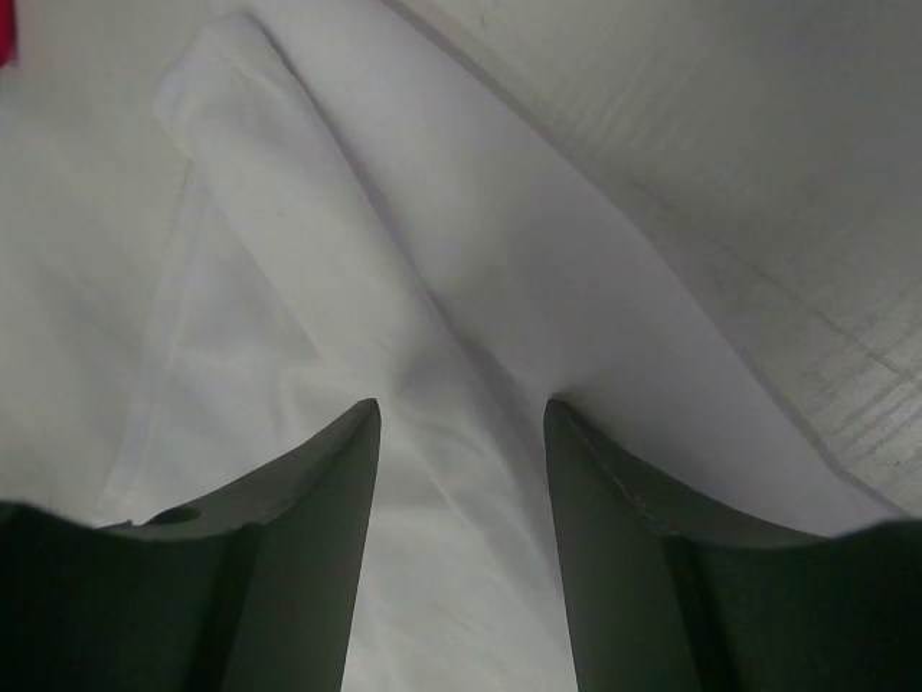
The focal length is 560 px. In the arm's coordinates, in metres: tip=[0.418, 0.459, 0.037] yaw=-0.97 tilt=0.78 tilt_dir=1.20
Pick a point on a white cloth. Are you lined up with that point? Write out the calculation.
White cloth: pixel (395, 245)
Where the gripper would land, going straight down: (493, 396)
Error right in the picture ≈ -0.032 m
Error up in the picture ≈ 0.042 m
Picture right, in the arm's axes = (cos(yaw), sin(yaw)) = (cos(-0.97), sin(-0.97)) = (0.565, -0.825)
Picture up, in the arm's axes = (-sin(yaw), cos(yaw)) = (0.825, 0.565)
Move = error right × picture right + error up × picture up = -0.032 × (0.565, -0.825) + 0.042 × (0.825, 0.565) = (0.017, 0.050) m
New position = tip + move = (0.418, 0.459) + (0.017, 0.050) = (0.435, 0.509) m
Length of the move = √(0.017² + 0.050²) = 0.053 m
Lined up (within 0.02 m)? 0.053 ≥ 0.02, so no
